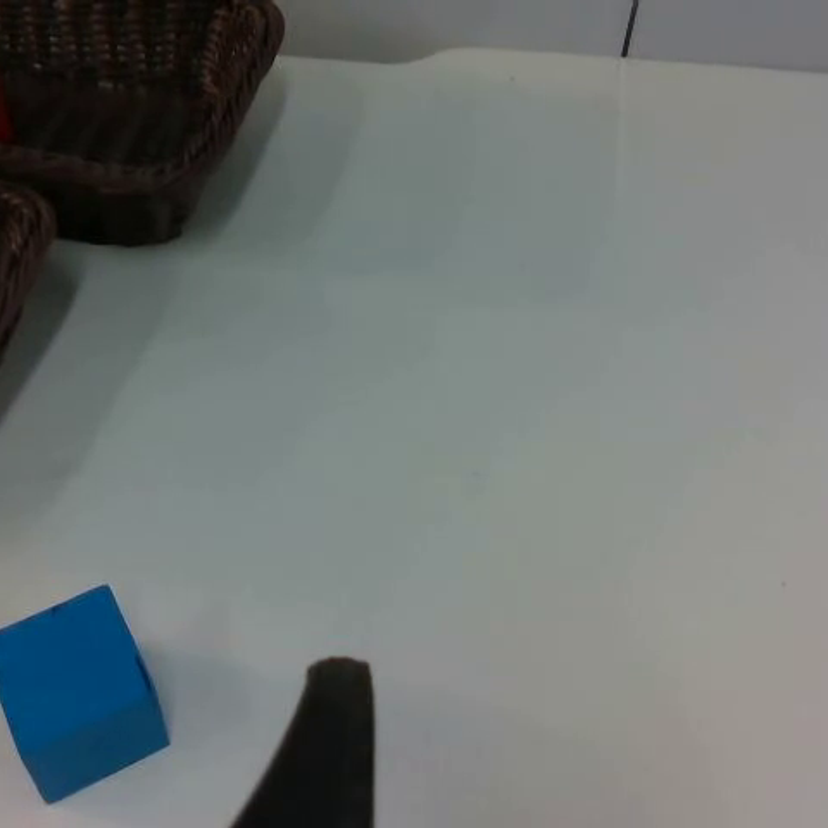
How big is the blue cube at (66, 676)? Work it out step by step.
Actual size ≈ 6.6 cm
Edges: (39, 613), (110, 774)
Size in the image = √((110 − 39)² + (774 − 613)²) = 176 px
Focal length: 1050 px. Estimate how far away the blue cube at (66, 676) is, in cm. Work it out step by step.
Distance = focal length × actual size ÷ size in the image = 1050 × 6.6 ÷ 176 = 39.4 cm
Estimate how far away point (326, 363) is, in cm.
53.5
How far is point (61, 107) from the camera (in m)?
0.656
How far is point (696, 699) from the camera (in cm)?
41.5
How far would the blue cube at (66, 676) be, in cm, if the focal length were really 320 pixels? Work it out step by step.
Distance = focal length × actual size ÷ size in the image = 320 × 6.6 ÷ 176 = 12.0 cm
